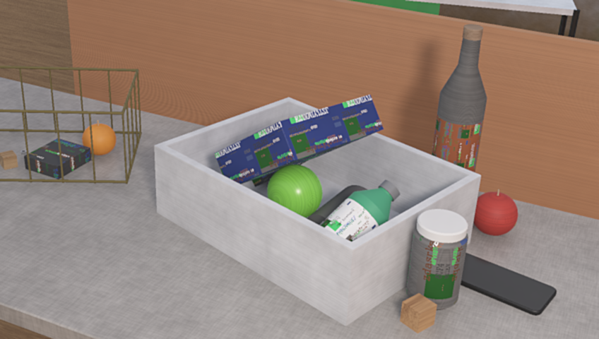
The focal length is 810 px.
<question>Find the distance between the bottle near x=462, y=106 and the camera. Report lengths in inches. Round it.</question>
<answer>51 inches</answer>
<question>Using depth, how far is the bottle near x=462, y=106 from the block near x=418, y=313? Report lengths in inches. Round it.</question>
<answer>15 inches</answer>
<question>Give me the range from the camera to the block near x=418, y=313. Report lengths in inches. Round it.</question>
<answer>42 inches</answer>
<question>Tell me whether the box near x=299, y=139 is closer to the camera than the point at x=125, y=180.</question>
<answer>Yep</answer>
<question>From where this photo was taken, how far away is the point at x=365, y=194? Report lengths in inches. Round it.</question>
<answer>44 inches</answer>
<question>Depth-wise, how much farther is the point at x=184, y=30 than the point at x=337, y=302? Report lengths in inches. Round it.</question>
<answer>32 inches</answer>
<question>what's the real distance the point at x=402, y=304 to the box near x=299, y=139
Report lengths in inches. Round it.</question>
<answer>11 inches</answer>
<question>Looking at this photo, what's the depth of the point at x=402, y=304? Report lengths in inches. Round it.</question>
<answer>42 inches</answer>
